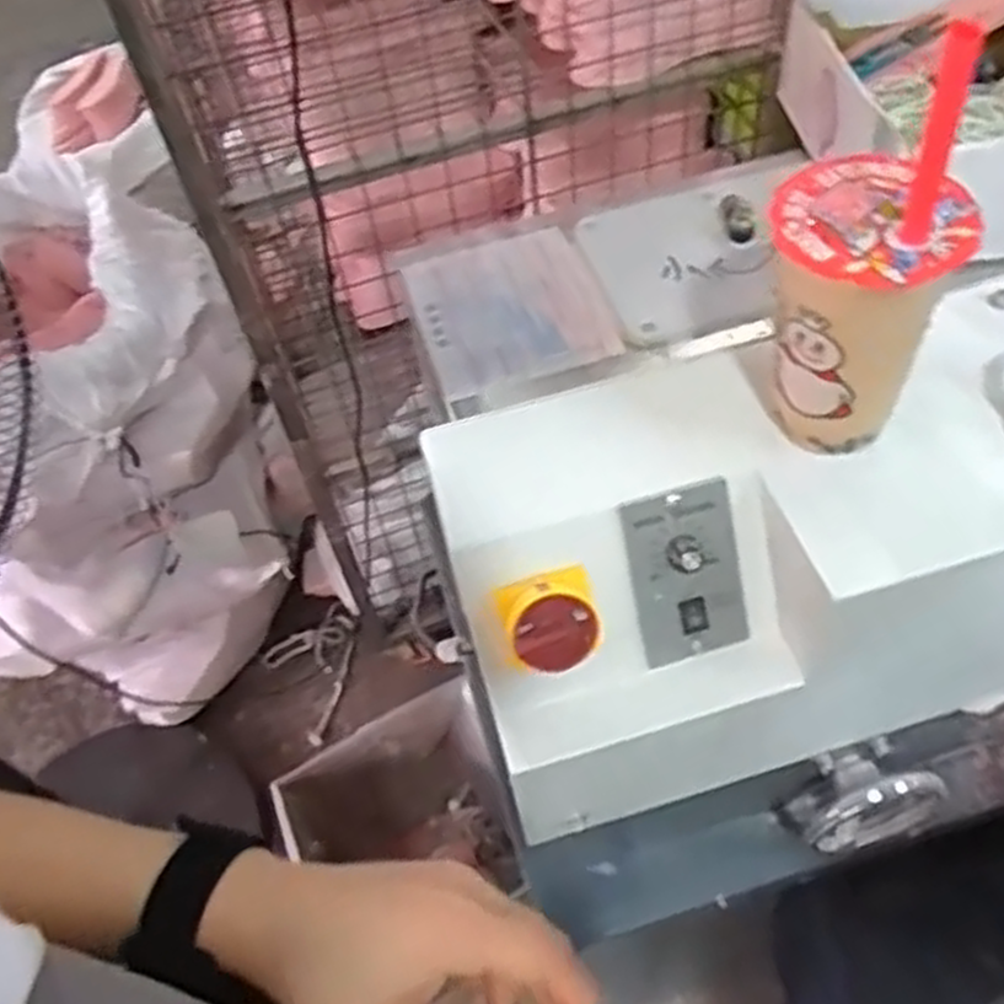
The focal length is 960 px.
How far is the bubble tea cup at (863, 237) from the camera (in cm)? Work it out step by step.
Edges: (975, 21), (803, 447)
Actual span: about 21.3 cm
Apparent span = sqrt((975 - 803)^2 + (447 - 21)^2) = 459 px
Distance from the camera = focal length * actual span / apparent span = 960 * 21.3 / 459 = 44.5 cm
